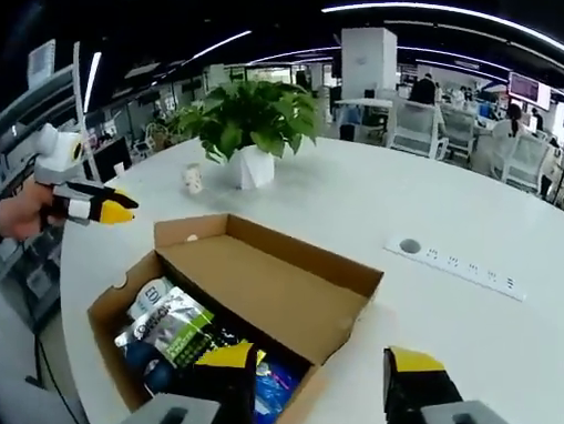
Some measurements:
farthest of the point at column 260, row 409 and the point at column 444, row 132: The point at column 444, row 132
distance from camera to the point at column 431, row 143: 1.9 metres
the point at column 469, row 158 observed depth: 2.2 metres
depth at the point at column 465, row 147: 2.1 metres
3D dist the point at column 260, row 409 to the point at column 465, row 147: 3.1 metres
the point at column 367, row 337/the point at column 185, row 410 farther from lens: The point at column 367, row 337
